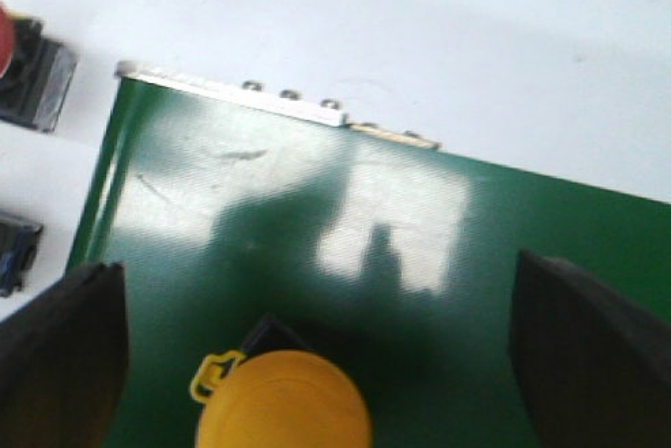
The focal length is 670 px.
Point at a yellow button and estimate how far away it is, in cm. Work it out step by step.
Pixel: (285, 426)
Endpoints: (199, 428), (370, 428)
Span in pixels = 370 - 199 = 171 px
Real span: about 3.7 cm
Distance from the camera = focal length * real span / span in pixels = 670 * 3.7 / 171 = 14.5 cm
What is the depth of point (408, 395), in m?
0.22
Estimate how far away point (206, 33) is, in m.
0.30
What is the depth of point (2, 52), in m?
0.22
